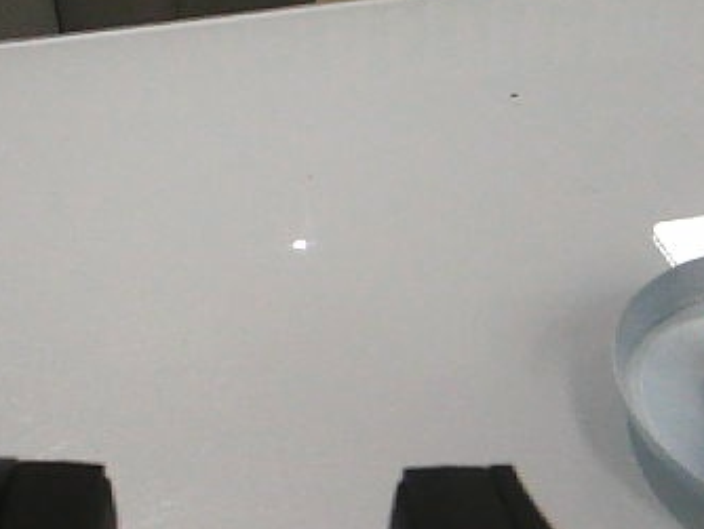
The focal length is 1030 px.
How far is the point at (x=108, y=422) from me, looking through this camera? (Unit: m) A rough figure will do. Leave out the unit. 0.47
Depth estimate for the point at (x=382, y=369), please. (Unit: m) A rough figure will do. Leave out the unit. 0.50
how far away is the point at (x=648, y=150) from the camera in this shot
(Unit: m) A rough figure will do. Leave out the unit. 0.65
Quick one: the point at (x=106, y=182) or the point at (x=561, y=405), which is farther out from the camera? point at (x=106, y=182)
